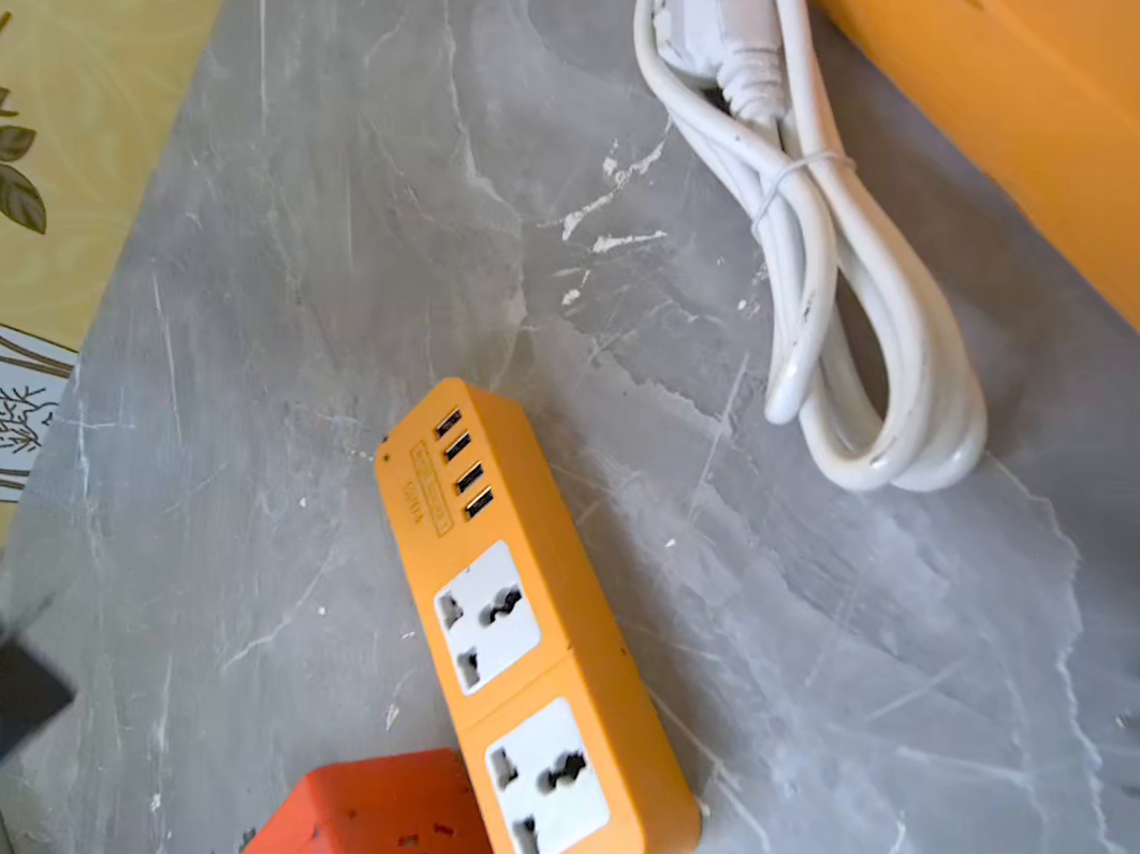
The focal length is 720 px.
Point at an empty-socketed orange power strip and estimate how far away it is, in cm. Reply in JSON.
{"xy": [584, 795], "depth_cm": 19.2}
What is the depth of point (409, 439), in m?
0.250
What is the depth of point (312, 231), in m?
0.358
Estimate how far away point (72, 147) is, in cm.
46.0
